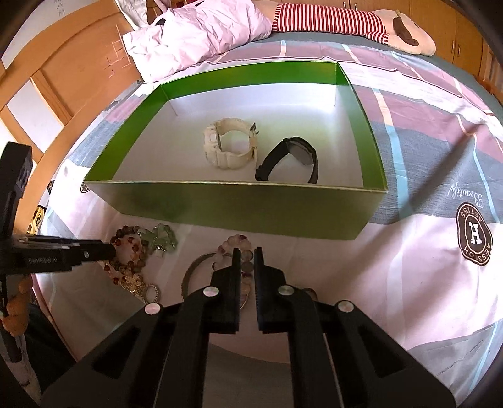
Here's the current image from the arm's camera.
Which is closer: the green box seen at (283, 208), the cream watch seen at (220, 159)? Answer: The green box sits closer.
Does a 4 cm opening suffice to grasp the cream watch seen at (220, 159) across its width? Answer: No.
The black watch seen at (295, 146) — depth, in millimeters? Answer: Around 173 mm.
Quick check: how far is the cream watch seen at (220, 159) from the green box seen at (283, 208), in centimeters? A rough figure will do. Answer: Around 10 cm, point to point.
